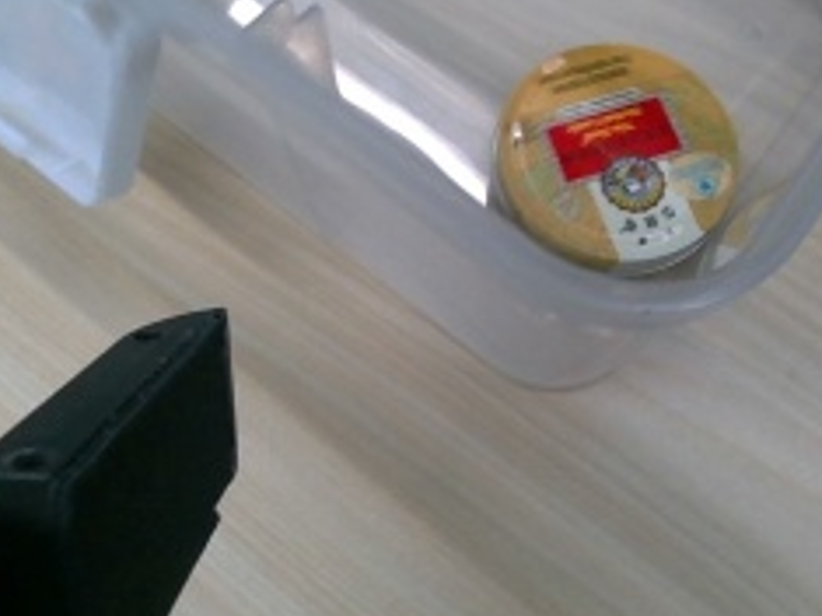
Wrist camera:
What would you say the width of the round gold candy tin at (x=613, y=166) is?
A. 0.113 metres
B. 0.066 metres
B.
Range to the round gold candy tin at (x=613, y=166)?
A. 0.874 metres
B. 0.103 metres
C. 0.428 metres
D. 0.209 metres
D.
